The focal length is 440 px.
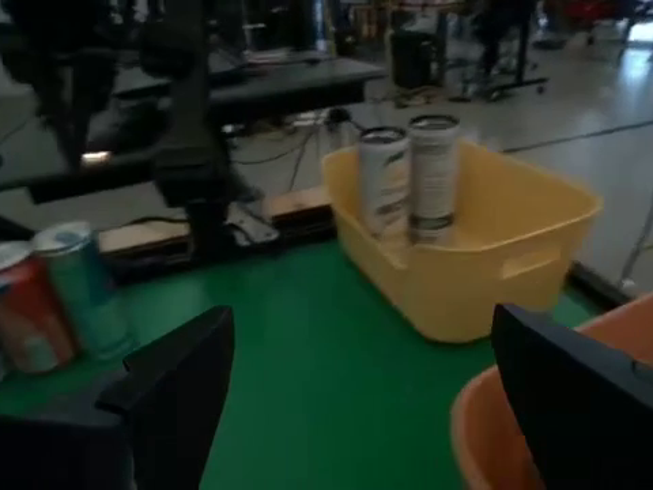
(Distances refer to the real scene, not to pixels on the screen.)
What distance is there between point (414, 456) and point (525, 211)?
28.4 cm

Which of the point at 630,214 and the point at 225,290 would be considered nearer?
the point at 225,290

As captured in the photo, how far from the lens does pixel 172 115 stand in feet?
1.702

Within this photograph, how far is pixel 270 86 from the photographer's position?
92.1 centimetres

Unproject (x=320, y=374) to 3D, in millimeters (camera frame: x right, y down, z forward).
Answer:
(-6, 118, 399)

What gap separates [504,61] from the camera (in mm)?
4076

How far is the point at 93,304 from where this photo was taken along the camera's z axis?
0.401 m

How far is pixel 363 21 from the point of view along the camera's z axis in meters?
4.209

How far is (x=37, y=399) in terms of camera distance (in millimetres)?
393

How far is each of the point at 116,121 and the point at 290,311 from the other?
28.44 inches

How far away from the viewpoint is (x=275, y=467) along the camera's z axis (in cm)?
32.3

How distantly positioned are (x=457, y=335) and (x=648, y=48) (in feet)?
17.822

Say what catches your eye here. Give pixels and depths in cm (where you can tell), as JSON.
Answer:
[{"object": "yellow bin", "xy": [486, 238]}, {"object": "soda cans", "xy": [419, 173], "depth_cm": 50.3}]

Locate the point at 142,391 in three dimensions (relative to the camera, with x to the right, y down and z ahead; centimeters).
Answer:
(-2.7, 2.1, 6.2)

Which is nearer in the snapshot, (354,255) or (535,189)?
(535,189)

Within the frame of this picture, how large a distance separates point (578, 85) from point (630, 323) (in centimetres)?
450.9

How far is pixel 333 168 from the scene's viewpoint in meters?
0.537

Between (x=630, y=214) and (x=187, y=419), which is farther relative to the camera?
(x=630, y=214)
